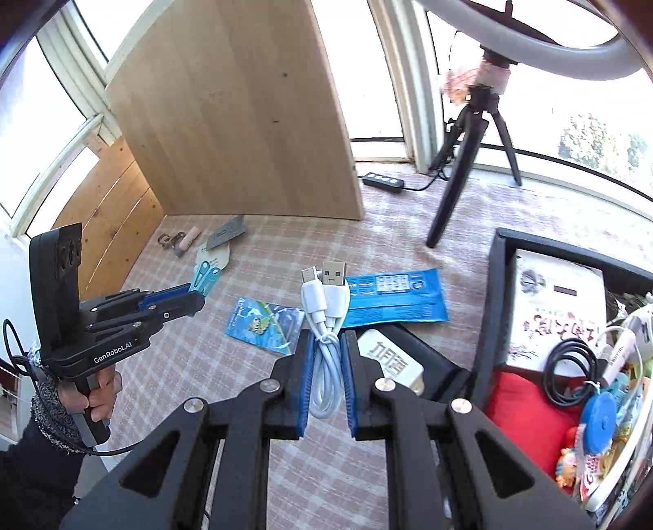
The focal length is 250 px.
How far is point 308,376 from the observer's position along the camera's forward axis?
0.287 feet

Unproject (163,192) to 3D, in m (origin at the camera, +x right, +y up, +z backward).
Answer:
(-0.398, 0.193, -0.494)

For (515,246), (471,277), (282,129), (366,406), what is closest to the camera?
(366,406)

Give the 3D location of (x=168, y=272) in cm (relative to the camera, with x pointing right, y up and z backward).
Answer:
(-31.7, -0.1, -43.1)

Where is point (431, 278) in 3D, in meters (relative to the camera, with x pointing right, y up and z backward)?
(0.112, -0.007, -0.255)

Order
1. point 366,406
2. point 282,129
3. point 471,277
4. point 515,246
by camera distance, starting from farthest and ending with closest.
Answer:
1. point 282,129
2. point 471,277
3. point 515,246
4. point 366,406

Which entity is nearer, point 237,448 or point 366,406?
point 237,448

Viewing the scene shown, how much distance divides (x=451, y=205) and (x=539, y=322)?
150mm

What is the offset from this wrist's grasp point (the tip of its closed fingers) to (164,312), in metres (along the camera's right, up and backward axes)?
(-0.129, 0.005, -0.036)

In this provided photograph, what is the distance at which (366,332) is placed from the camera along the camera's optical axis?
239mm

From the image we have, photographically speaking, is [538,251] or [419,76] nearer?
[538,251]

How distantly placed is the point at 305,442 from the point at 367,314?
14.6 centimetres

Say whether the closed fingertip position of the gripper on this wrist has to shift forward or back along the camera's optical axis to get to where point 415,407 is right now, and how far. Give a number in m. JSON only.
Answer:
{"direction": "back", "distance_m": 0.066}

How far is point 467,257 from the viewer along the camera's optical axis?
0.25 metres

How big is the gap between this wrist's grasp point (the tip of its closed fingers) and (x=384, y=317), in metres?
0.12

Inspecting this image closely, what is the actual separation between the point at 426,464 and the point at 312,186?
0.32 meters

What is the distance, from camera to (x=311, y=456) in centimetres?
19.9

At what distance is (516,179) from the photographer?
0.863 ft

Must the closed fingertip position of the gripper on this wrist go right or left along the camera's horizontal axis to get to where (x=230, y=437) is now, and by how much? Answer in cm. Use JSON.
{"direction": "left", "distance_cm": 2.6}

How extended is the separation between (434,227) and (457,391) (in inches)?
6.89

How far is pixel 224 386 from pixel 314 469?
14.8cm

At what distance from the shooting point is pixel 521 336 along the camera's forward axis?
16.0 cm

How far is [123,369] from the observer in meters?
0.34

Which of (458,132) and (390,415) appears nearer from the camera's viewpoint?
(390,415)

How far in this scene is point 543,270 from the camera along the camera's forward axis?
0.18m

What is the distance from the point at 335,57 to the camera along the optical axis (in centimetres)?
26.4

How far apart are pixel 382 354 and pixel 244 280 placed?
0.22 meters
